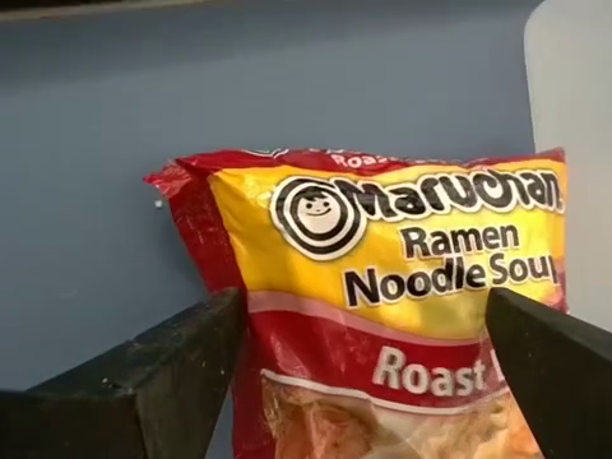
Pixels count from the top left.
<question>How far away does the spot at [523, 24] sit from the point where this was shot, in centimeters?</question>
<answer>16.2 centimeters</answer>
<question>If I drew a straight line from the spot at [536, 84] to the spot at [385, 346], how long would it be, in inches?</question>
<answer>5.3 inches</answer>
